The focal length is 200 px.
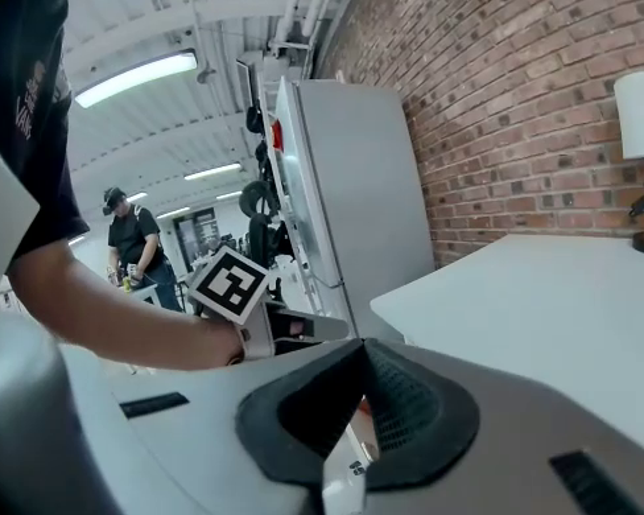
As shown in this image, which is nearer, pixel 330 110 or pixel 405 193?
pixel 330 110

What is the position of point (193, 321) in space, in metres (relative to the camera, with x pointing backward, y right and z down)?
(-0.196, -0.136, 0.067)

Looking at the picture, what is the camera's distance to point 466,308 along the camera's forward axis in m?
0.290

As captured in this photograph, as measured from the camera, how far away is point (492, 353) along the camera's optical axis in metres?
0.185

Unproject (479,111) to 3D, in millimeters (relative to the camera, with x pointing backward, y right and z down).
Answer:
(-466, 550, -533)

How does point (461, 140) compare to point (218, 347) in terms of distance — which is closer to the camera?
point (218, 347)

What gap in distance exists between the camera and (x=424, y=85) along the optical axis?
641 millimetres

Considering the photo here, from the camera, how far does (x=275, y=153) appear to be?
3.829ft

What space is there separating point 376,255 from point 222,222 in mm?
4804

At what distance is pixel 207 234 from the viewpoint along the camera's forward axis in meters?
4.674

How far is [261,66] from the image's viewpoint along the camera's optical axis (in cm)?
157.1

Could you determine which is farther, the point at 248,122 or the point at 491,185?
the point at 248,122

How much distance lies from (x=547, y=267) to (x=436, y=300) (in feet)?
0.930

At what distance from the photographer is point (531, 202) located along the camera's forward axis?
1.353 feet

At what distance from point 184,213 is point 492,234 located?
564.6 cm

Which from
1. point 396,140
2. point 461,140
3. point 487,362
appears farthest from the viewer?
point 396,140

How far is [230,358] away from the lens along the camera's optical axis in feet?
0.662

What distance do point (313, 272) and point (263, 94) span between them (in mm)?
1190

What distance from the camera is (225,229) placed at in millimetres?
4757

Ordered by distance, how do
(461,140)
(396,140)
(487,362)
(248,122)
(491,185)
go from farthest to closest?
(248,122), (396,140), (461,140), (491,185), (487,362)

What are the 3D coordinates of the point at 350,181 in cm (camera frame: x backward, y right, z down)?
(-74.5, 10.5, -30.0)

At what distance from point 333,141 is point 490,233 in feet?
2.394

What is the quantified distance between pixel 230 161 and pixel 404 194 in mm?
4338
